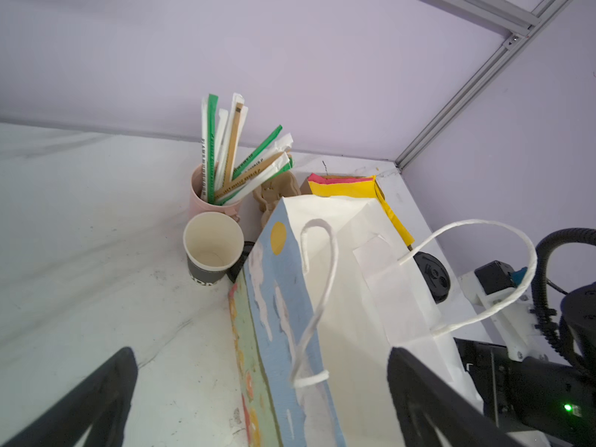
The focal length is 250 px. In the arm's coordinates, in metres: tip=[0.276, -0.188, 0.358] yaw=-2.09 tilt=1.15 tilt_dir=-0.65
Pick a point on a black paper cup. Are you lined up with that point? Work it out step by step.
Black paper cup: at (213, 239)
Where the gripper would land if it went straight down: (197, 413)
Gap right in the picture ≈ -0.012 m (as if seen from straight overhead; perspective puts the point's pixel right of the landing spot)
Gap up in the picture ≈ 0.213 m
Picture right, in the arm's axes = (cos(yaw), sin(yaw)) = (cos(-2.09), sin(-2.09)) = (-0.496, -0.868)
Picture up, in the arm's axes = (-sin(yaw), cos(yaw)) = (0.868, -0.496)
Move = gap right × picture right + gap up × picture up = -0.012 × (-0.496, -0.868) + 0.213 × (0.868, -0.496) = (0.191, -0.095) m
New position = tip + move = (0.276, -0.188) + (0.191, -0.095) = (0.467, -0.283) m
Distance to move = √(0.191² + (-0.095)²) = 0.213 m
Lined up (within 0.02 m)? 0.213 ≥ 0.02, so no
